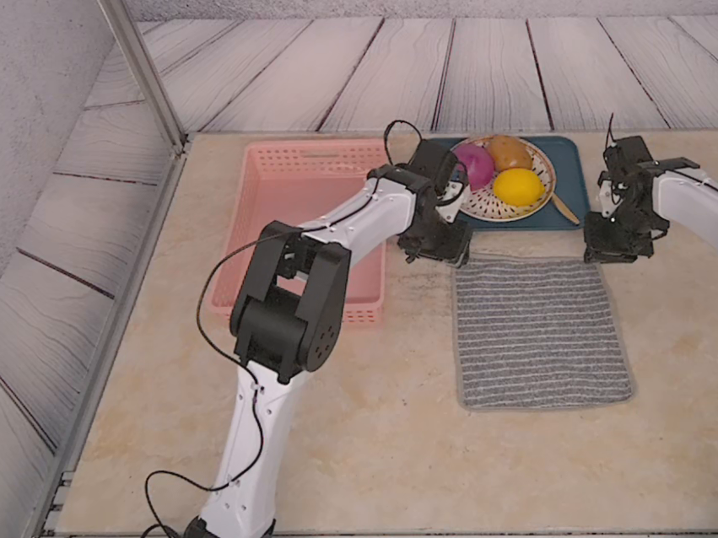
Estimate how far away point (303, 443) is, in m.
0.865
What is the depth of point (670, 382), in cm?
91.7
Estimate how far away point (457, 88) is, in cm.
118.7
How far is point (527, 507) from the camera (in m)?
0.810
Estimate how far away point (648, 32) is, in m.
1.105
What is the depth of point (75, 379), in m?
0.949
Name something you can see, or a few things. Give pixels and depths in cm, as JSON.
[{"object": "grey striped dishcloth", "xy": [533, 333], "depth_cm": 95.8}, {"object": "speckled white plate", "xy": [483, 204], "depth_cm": 111.3}, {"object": "yellow lemon", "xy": [515, 186], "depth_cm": 110.0}, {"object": "teal rectangular tray", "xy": [569, 156], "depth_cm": 118.5}, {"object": "pink perforated plastic basket", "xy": [299, 180], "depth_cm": 115.3}, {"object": "brown potato", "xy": [510, 152], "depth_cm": 113.8}]
